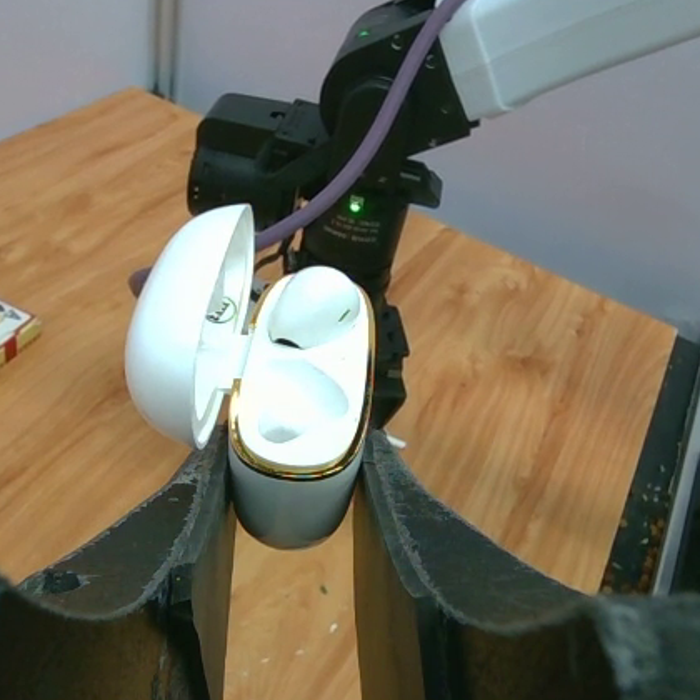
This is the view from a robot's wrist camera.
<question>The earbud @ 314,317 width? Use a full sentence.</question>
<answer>To grasp the earbud @ 314,317, the gripper must open about 1.4 cm.</answer>
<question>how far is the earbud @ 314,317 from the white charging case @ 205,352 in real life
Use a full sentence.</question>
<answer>The segment joining the white charging case @ 205,352 and the earbud @ 314,317 has a length of 2.4 cm.</answer>
